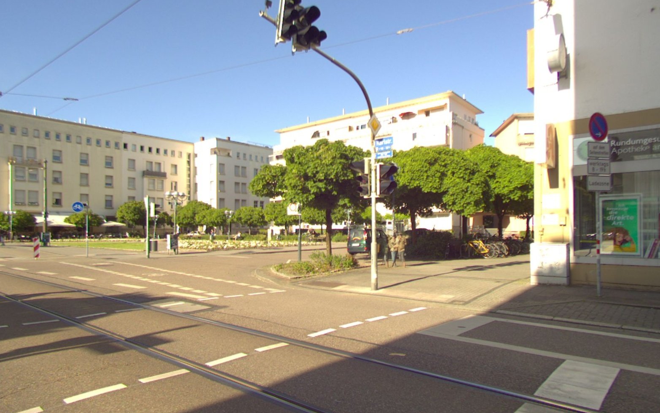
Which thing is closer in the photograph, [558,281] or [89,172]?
[558,281]

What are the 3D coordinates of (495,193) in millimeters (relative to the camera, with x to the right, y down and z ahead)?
(8097, -597, 20929)

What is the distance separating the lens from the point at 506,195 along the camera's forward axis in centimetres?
2534

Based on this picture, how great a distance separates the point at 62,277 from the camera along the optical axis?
13.1m

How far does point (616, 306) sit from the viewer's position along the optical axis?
7.78 meters

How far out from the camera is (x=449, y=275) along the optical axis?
482 inches

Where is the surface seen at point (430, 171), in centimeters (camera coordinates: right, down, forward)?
(453, -151, 1922)

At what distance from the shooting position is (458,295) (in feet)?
30.5

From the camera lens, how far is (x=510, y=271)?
43.0 feet

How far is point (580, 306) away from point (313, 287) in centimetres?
607

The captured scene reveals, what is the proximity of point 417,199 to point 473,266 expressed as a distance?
6.65 m

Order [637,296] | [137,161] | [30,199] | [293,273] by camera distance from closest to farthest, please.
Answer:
[637,296] < [293,273] < [30,199] < [137,161]

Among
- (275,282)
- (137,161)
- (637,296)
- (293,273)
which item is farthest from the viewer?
(137,161)

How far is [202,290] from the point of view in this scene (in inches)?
409

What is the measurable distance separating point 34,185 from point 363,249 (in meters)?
59.6

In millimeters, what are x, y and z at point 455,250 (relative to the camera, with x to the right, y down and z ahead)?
(6153, 2109, 20711)

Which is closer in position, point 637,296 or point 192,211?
point 637,296

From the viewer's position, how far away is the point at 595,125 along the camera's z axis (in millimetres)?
10203

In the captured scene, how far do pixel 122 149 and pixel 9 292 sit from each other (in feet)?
231

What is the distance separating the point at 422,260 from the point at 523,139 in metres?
41.6

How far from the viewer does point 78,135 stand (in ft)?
223

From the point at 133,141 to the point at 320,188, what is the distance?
7001 centimetres

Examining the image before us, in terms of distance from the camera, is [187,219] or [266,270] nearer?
[266,270]
